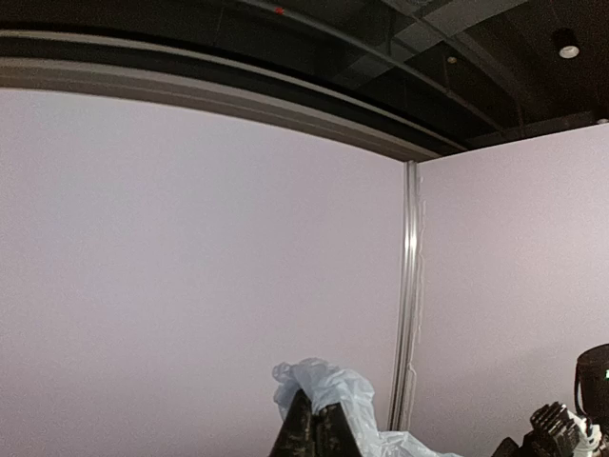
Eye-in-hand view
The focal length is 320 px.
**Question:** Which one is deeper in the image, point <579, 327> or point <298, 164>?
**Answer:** point <298, 164>

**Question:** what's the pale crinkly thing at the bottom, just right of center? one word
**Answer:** Plastic

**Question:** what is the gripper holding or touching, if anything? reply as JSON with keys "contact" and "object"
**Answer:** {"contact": true, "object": "crinkled pale plastic bag or film"}

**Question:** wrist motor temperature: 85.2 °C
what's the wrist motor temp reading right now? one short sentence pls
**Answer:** The wrist motor temperature reads 85.2 °C.

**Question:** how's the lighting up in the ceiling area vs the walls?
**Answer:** The ceiling area is very dark, while the walls are noticeably brighter.

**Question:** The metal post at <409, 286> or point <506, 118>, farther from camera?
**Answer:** point <506, 118>

